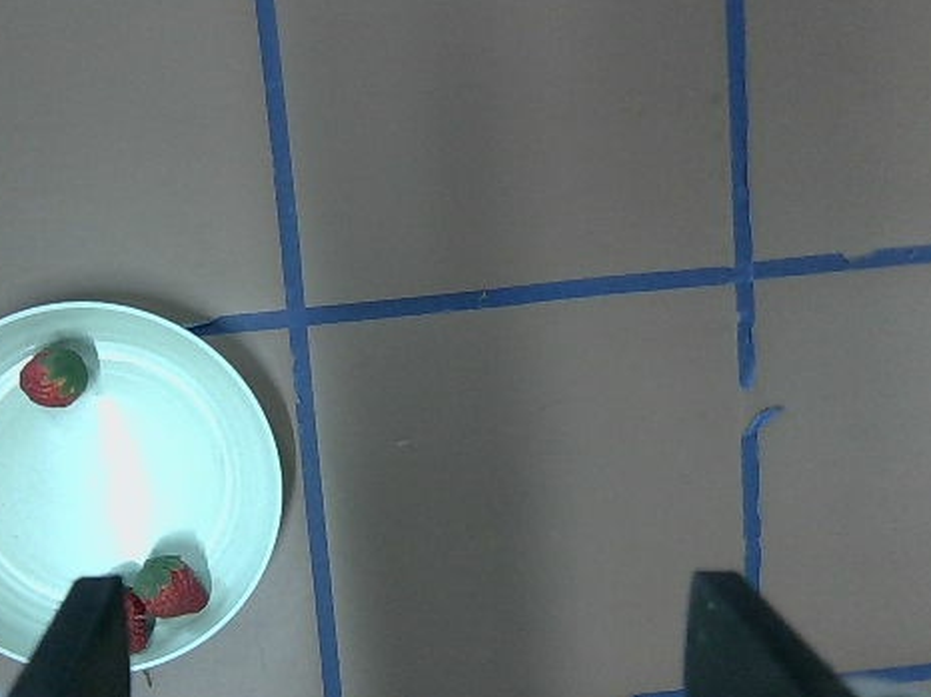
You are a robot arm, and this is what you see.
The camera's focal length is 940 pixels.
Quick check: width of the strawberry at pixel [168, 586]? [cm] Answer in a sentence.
The width across the strawberry at pixel [168, 586] works out to 2.8 cm.
